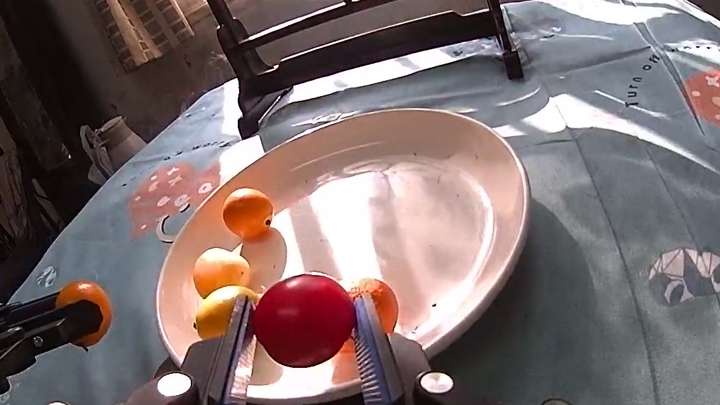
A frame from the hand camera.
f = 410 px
Question: If the robot must leave behind whichever item appears nearer the bottom of the photo, which of the red cherry tomato @ <306, 317> or the orange @ <247, 209> does it take?
Answer: the orange

Question: If this photo were printed on thin paper and viewed from the front, which side would the orange @ <247, 209> be on, right or left?
Answer: left

Question: Pulled directly away from the camera, would the red cherry tomato @ <306, 317> lead the way ahead of the orange @ <247, 209>?
Answer: no

Question: If the robot collected items in top-down order as shown in the photo, which of the red cherry tomato @ <306, 317> or the orange @ <247, 209> would be collected earlier?
Answer: the orange

Question: In the picture, is moving to the orange @ <247, 209> from the centre a move towards or away from the left edge?
Answer: towards

